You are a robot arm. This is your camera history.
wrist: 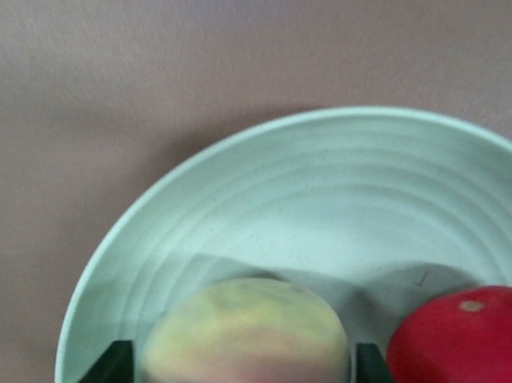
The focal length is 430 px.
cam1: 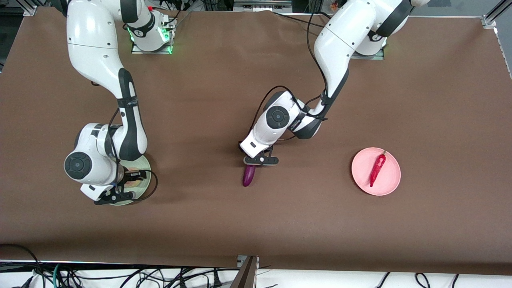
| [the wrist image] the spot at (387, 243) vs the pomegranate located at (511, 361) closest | The pomegranate located at (511, 361) |
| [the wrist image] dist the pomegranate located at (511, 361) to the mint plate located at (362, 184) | 8.0 centimetres |
